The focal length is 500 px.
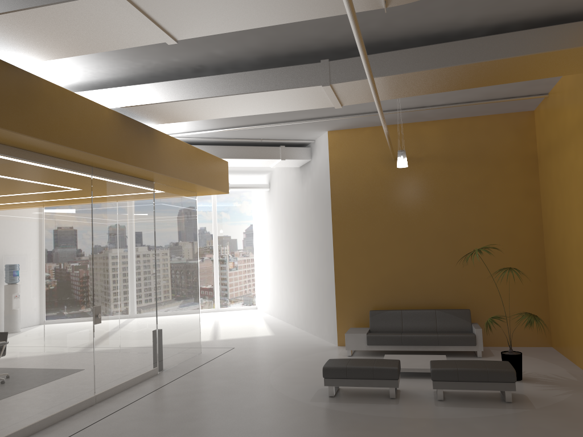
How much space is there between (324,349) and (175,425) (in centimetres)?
467

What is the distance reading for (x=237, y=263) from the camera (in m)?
18.1

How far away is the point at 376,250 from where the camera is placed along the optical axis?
1032cm

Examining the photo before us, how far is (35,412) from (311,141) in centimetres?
774

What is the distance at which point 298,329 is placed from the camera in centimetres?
1285

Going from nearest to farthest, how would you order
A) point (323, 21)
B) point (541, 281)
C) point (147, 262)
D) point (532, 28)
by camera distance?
point (323, 21)
point (532, 28)
point (147, 262)
point (541, 281)

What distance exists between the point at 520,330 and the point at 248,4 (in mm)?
8068

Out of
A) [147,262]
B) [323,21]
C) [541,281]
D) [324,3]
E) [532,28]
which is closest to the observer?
[324,3]

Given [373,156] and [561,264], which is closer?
[561,264]

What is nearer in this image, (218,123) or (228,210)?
(218,123)

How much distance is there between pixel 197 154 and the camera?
9.44 meters

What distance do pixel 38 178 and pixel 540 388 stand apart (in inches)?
276

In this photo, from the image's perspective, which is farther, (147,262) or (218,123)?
(218,123)

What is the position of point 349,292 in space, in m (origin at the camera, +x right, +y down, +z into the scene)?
(1.19, 1.52, 10.40)

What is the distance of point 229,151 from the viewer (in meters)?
11.3

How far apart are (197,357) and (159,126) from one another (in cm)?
455

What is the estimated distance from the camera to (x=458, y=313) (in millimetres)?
9490

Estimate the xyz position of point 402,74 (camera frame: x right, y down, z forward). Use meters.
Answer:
(1.33, -1.73, 6.08)

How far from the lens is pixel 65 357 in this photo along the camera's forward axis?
21.0ft

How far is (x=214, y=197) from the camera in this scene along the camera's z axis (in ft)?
59.0

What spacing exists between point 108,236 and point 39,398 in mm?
2384

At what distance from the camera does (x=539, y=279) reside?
954cm

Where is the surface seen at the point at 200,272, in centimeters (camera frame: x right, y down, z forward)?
(-319, 189, 1771)
